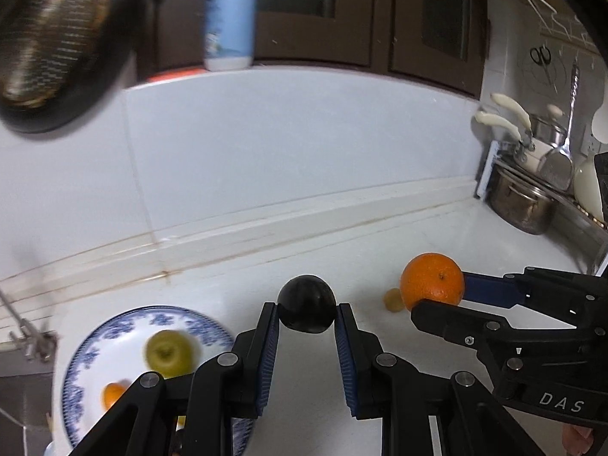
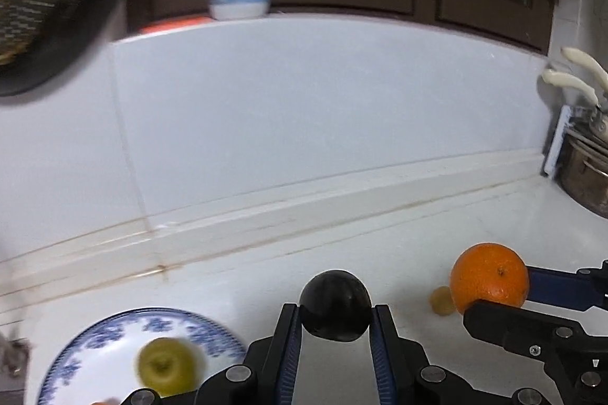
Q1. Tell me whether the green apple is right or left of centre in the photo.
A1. Left

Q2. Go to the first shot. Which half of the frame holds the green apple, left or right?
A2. Left

